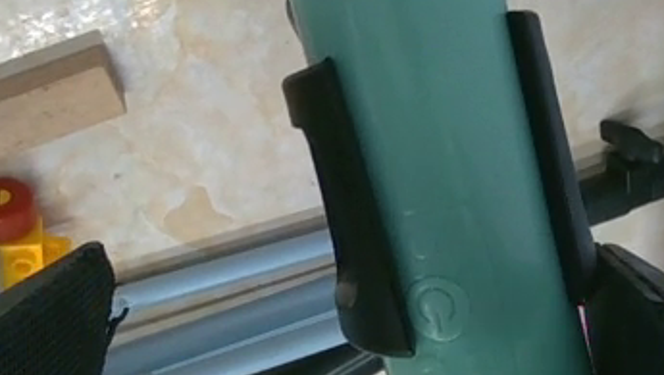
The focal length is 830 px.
If you stretched a string from the point at [439, 208] straight to the holder clip seen at [347, 214], how long would it be?
Answer:
1.4 centimeters
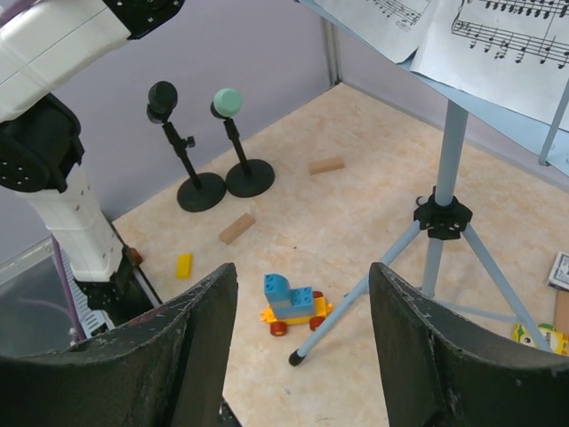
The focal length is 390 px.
If you stretched a string from the black microphone seen at [162, 98] straight to the mint-green microphone seen at [226, 101], how long would it be?
Answer:
9.7 centimeters
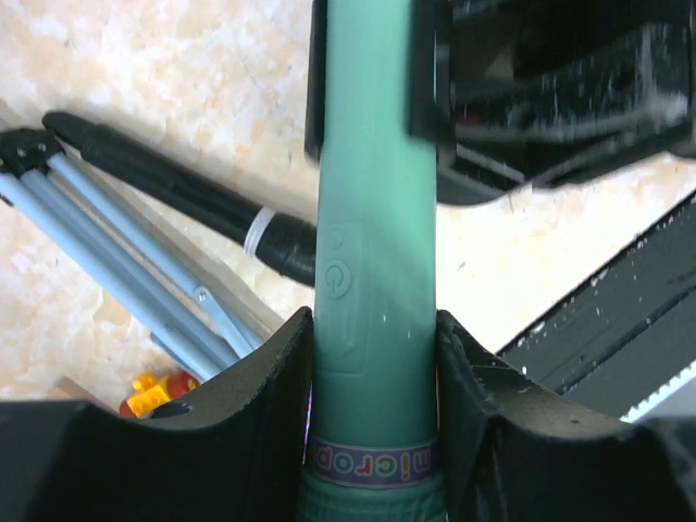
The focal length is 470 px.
If you stretched a string from the pole seen at [112, 256] straight to the point at [299, 227], how long would it be?
Answer:
13.6 centimeters
